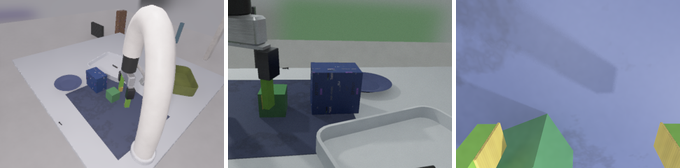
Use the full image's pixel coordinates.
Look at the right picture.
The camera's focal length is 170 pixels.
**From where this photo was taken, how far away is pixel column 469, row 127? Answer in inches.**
About 6in

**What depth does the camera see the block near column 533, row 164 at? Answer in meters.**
About 0.10m

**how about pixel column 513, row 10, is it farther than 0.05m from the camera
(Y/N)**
Y

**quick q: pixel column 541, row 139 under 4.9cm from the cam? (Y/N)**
N

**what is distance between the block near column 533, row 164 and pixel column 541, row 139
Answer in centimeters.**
About 2cm

